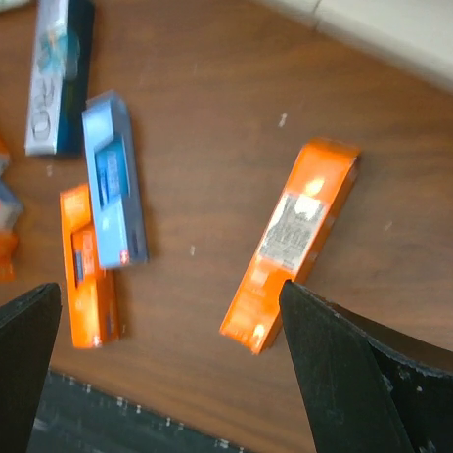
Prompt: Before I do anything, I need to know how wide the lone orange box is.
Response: Approximately 4.5cm.

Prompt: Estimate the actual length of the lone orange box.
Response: Approximately 16.8cm.

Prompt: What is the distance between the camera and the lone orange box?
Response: Approximately 28.6cm.

